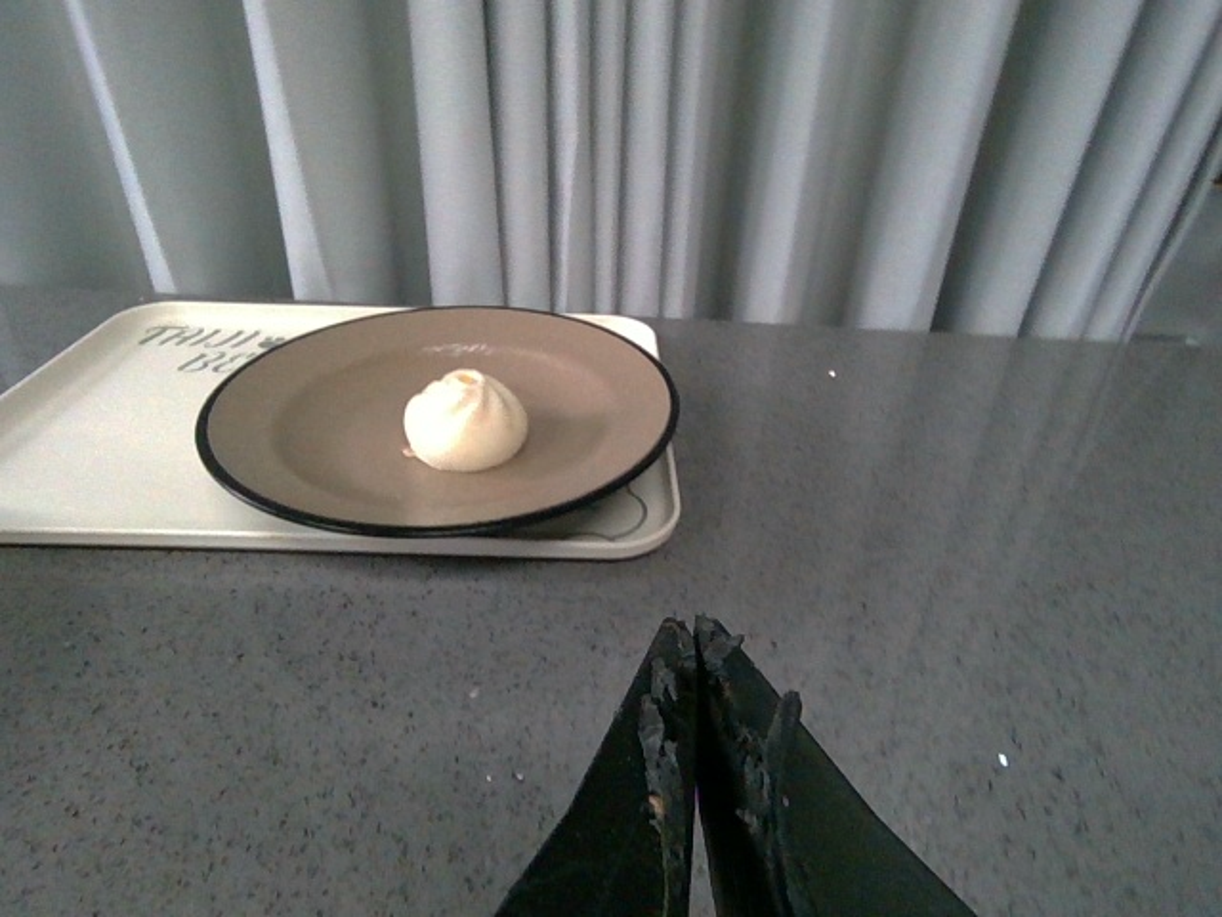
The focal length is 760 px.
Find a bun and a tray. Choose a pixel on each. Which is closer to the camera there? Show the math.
Bun: at (463, 421), depth: about 35.3 cm
Tray: at (94, 440), depth: about 43.0 cm
Depths: 35.3 < 43.0
Closer: bun
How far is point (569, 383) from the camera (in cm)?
43.1
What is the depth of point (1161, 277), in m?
0.581
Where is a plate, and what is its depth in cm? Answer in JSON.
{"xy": [304, 428], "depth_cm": 38.0}
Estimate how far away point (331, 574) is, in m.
0.337
